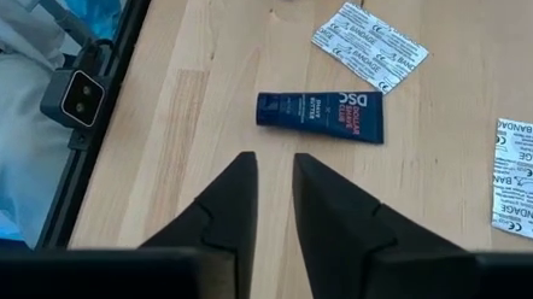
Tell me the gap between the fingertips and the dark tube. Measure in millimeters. 213 mm.
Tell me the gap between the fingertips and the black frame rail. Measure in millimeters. 332 mm.
